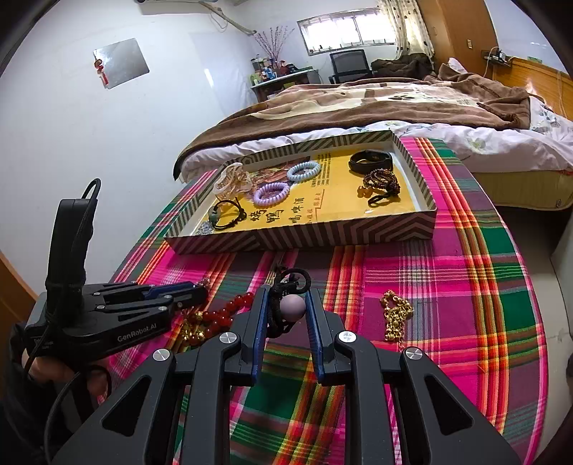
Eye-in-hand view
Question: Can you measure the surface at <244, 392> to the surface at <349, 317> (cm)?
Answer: 9.8 centimetres

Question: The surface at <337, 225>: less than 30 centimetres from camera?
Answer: Yep

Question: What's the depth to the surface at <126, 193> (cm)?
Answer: 113.4 centimetres

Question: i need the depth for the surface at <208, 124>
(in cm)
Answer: 170.6 centimetres

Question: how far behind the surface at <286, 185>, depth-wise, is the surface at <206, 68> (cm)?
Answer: 123.7 centimetres

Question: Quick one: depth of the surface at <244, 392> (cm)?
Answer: 13.3 centimetres

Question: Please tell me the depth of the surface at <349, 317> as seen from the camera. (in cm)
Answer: 15.4 centimetres

